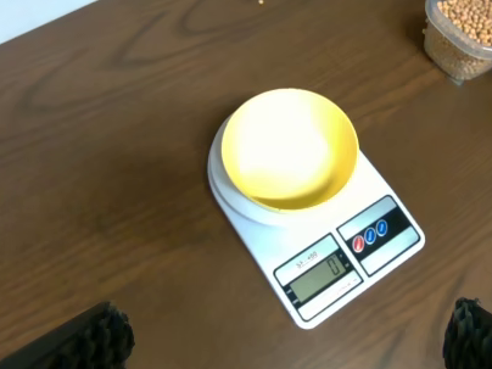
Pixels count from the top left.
Check whether the pale yellow bowl measures more than 68 millimetres from side to side. (yes/no) Answer: Yes
What's the distance to the pale yellow bowl from the camera position (millimetres)? Digits only. Answer: 394
